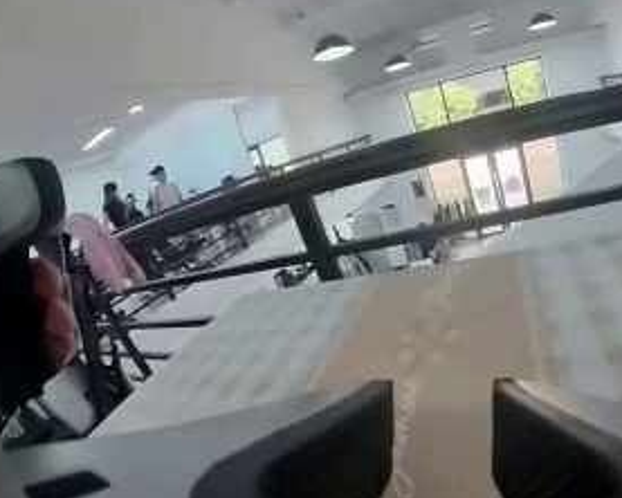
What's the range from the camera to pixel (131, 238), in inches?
53 inches

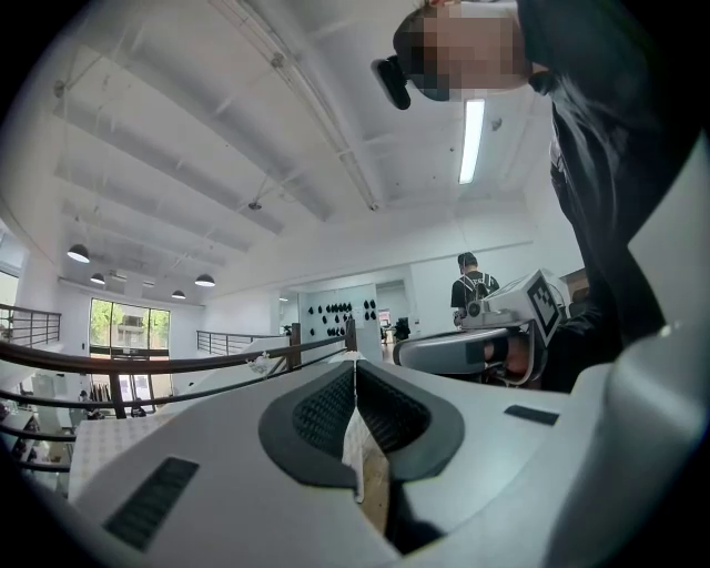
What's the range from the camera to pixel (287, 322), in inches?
241 inches

